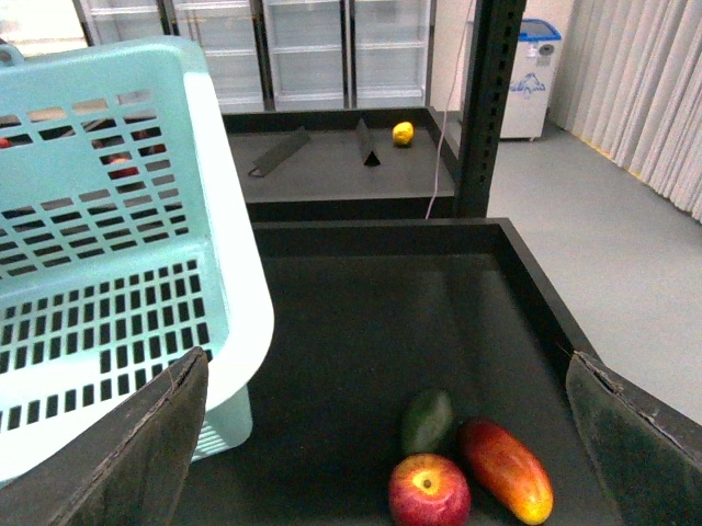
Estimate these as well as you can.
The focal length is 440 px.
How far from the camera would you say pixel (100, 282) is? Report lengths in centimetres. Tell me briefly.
The camera sees pixel (100, 282) at a depth of 40.7 cm.
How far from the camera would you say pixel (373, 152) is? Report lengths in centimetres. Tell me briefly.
The camera sees pixel (373, 152) at a depth of 128.4 cm.
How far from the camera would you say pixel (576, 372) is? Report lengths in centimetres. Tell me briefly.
The camera sees pixel (576, 372) at a depth of 9.6 cm.
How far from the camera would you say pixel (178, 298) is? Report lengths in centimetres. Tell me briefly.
The camera sees pixel (178, 298) at a depth of 40.1 cm.
